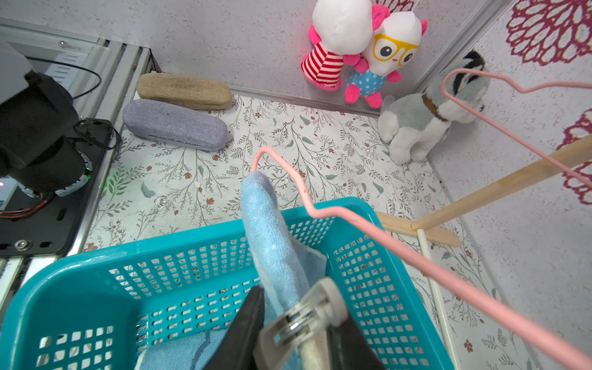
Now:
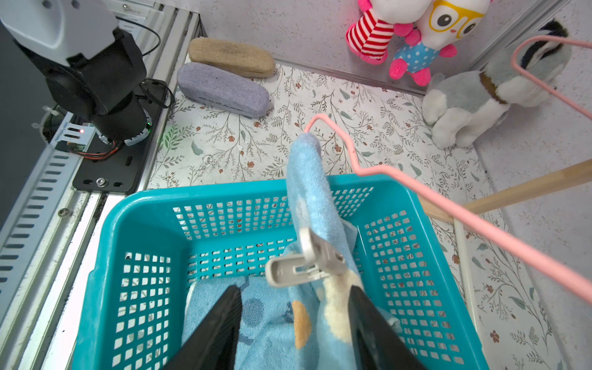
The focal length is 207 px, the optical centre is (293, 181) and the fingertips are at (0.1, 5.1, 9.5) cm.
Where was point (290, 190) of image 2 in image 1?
[248, 233]
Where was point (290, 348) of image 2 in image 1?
out of view
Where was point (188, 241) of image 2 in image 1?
[136, 301]
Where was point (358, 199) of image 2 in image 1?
[322, 227]
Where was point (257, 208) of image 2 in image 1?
[214, 253]
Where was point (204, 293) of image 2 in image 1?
[155, 363]
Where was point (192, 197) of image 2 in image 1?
[132, 255]
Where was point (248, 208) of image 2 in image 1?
[203, 255]
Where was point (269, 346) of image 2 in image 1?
out of view
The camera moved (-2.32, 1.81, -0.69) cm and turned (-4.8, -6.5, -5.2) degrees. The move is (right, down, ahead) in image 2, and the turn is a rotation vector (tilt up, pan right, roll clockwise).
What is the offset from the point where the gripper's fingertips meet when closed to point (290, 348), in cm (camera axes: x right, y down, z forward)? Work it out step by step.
In image 1: out of view, so can't triangulate
Depth by eye ≈ 20.2 cm
Right of the camera ≈ -0.3 cm
Down from the camera ≈ 15.3 cm
From the fingertips = (right, down, depth) - fingertips = (-0.3, 15.3, 20.2) - (0.1, 5.1, 9.5) = (-0.4, 10.2, 10.7) cm
Between the fingers? no
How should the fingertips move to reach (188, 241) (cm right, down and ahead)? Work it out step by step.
In image 1: (136, 301)
Lens distortion: small
Corrected for the turn = (136, 301) rotated by (4.8, 6.5, 5.2) degrees = (167, 259)
Disparity in x = 167 - 188 = -21 px
Pixels from centre = 167 - 293 = -126 px
Depth = (focal length × move right - pixels from centre × move ahead) / disparity = (207 × (-2.32) - (-126) × (-0.69)) / (-21) = (-480.24 - 86.94) / (-21) = -567.18 / (-21) = 27.0 cm
Right of the camera ≈ -13.8 cm
Down from the camera ≈ 7.4 cm
From the fingertips = (right, down, depth) - fingertips = (-13.8, 7.4, 27.0) - (0.1, 5.1, 9.5) = (-13.9, 2.3, 17.5) cm
Between the fingers? no
